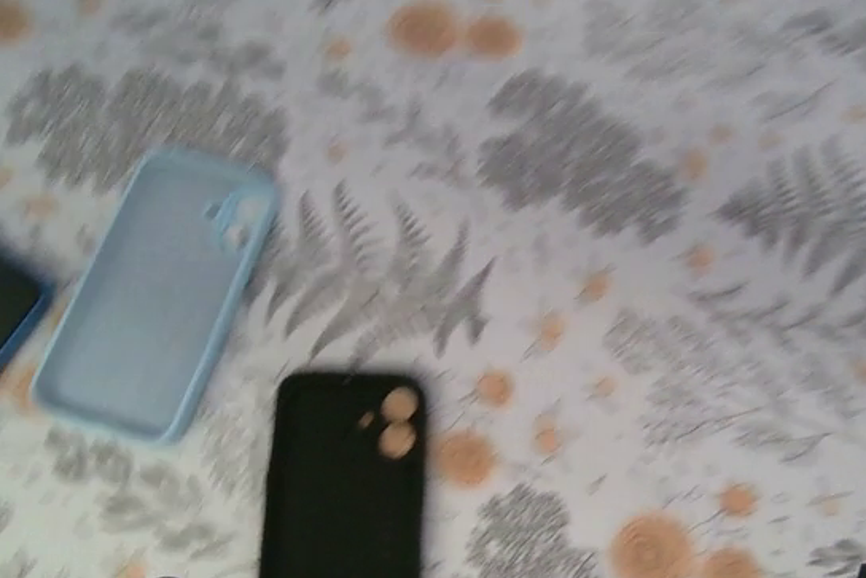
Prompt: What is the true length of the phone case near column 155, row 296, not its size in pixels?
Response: Around 6.2in

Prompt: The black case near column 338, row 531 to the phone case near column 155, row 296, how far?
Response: Around 6.1in

